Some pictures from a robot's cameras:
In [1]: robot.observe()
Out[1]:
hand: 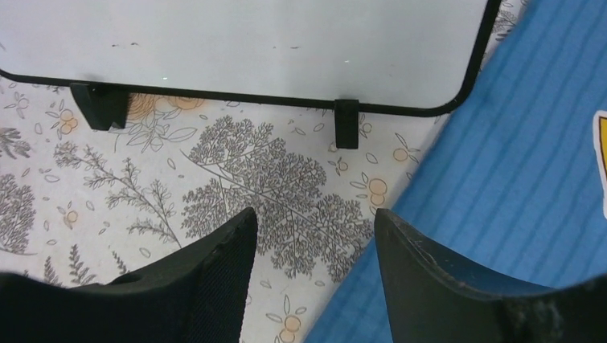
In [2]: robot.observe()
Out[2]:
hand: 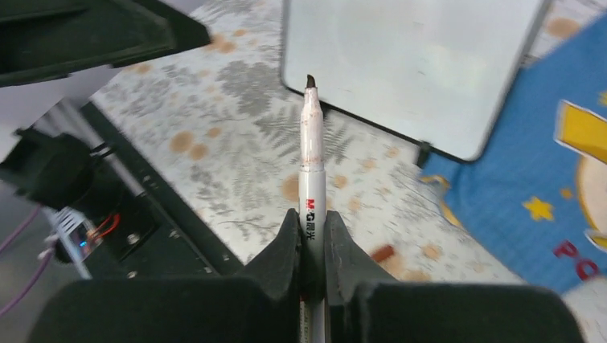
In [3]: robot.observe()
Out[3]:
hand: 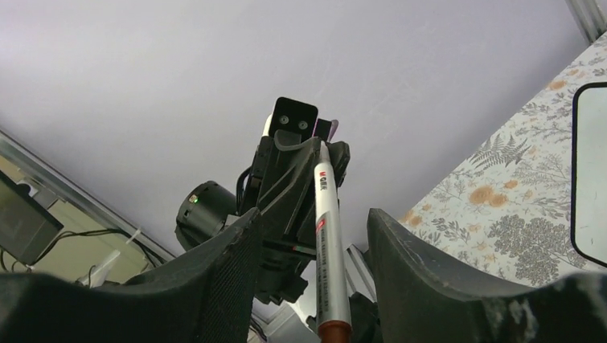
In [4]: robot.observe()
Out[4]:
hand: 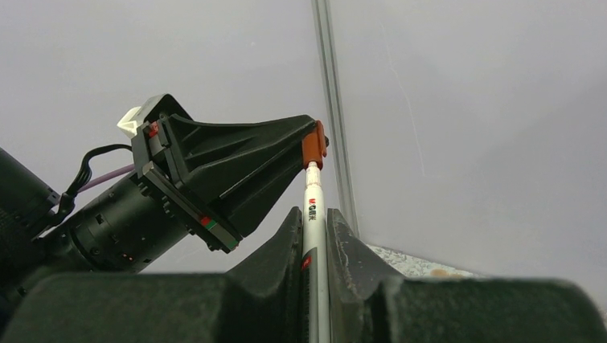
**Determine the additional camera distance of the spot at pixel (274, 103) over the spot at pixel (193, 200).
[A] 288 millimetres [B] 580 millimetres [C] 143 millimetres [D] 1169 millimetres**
[B]

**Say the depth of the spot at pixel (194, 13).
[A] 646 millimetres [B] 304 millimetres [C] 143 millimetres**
[A]

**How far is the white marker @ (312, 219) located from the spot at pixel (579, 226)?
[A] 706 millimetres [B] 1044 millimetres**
[A]

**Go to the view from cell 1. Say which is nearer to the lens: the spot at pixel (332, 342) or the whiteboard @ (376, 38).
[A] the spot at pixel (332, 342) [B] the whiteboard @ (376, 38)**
[B]

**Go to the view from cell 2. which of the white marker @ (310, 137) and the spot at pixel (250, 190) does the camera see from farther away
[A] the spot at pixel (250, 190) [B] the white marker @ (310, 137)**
[A]

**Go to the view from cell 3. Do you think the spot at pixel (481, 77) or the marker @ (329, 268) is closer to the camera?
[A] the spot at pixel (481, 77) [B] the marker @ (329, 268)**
[B]

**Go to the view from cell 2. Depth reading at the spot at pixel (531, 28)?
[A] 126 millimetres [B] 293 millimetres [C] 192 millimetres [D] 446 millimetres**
[B]

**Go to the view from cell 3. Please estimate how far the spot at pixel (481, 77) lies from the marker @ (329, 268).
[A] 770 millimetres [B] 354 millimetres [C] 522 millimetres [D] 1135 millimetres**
[A]

